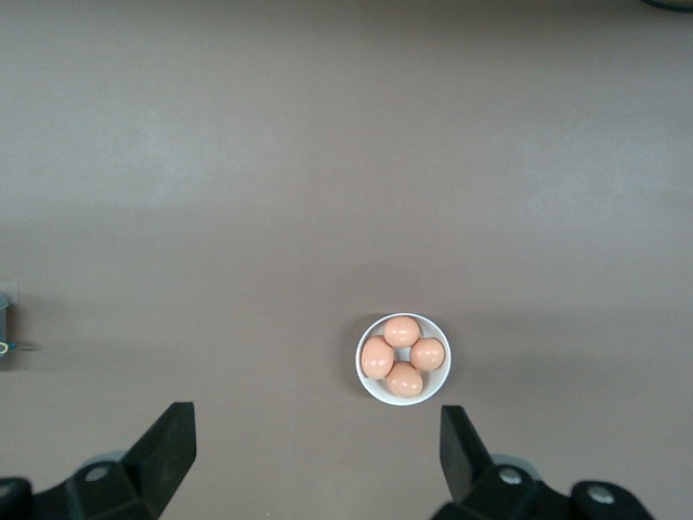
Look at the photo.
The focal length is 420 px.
Is the egg at (x=405, y=384) less than 70 cm away from the gripper tips or not?
=> yes
What lateral offset do the fingertips have to make up to be aligned with the bowl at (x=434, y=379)? Answer in centimeters. Number only. Count right as positive.
=> +12.3
